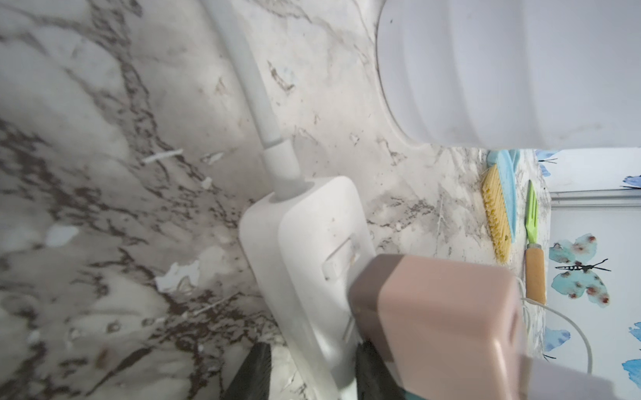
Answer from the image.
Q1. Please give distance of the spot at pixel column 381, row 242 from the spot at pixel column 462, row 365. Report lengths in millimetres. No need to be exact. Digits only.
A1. 89

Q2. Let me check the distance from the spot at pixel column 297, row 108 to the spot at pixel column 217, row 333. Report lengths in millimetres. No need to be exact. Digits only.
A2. 88

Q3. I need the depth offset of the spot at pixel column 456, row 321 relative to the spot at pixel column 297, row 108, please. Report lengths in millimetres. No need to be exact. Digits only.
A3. -48

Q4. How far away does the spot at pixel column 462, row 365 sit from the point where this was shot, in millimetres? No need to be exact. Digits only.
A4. 68

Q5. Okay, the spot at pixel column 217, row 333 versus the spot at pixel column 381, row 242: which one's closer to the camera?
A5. spot at pixel column 217, row 333

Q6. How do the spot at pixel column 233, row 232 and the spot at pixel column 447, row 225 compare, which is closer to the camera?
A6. spot at pixel column 233, row 232

